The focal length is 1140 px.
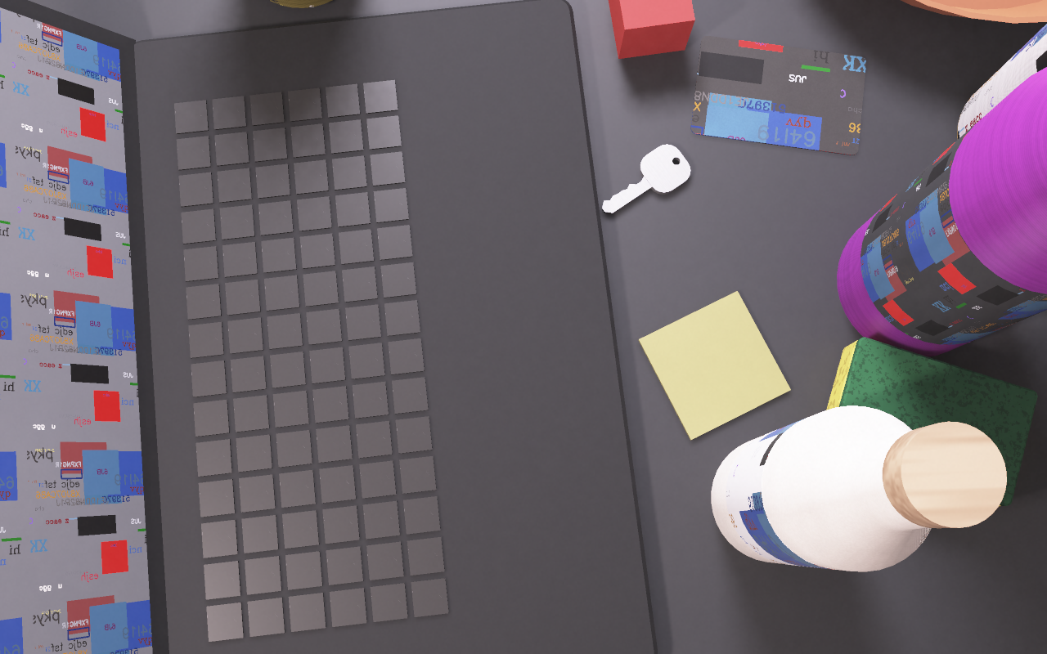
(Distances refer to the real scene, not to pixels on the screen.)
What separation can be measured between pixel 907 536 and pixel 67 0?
0.49m

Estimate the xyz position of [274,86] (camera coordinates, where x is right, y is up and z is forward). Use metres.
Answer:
(-0.125, 0.121, 0.574)

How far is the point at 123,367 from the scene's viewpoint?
0.53 meters

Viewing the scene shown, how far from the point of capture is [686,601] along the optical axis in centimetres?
54.1

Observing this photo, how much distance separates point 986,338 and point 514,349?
0.771 feet

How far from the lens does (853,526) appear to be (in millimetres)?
380

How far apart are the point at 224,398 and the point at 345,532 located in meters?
0.09

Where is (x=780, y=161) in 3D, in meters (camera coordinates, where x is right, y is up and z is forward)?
(0.131, 0.084, 0.581)

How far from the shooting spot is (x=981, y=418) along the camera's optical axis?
528mm

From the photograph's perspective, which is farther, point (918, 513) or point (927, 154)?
point (927, 154)

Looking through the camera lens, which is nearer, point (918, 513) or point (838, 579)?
point (918, 513)

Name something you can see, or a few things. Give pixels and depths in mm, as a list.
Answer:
- laptop (309, 342): 549 mm
- tile (714, 365): 559 mm

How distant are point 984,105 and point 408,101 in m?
0.28

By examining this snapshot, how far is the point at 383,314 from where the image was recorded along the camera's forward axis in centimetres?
55.3

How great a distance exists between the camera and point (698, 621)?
1.770 feet

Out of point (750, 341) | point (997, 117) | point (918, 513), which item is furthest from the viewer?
point (750, 341)

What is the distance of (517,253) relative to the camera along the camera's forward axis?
559 millimetres

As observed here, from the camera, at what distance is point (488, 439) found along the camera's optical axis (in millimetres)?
542
